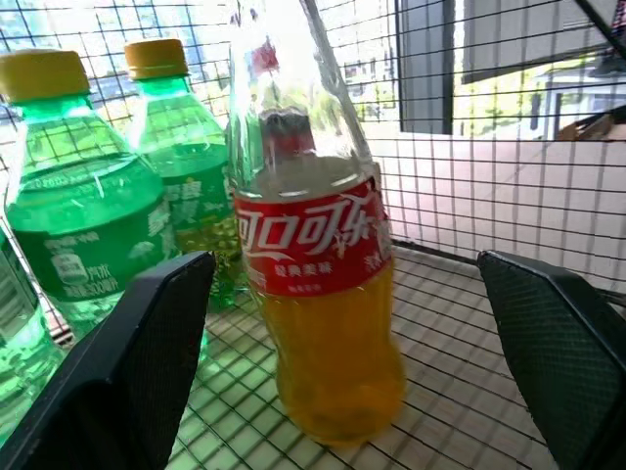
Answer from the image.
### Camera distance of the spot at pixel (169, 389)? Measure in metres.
That's 0.070 metres.

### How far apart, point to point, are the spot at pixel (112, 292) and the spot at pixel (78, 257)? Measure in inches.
0.8 inches

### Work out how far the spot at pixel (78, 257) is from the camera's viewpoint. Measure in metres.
Around 0.150 metres.

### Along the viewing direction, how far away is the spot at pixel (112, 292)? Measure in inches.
It's 6.3 inches away.

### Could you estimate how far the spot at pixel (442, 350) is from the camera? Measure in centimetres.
Maybe 20.2 centimetres.

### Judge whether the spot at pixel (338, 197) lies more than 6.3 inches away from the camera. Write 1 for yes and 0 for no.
0

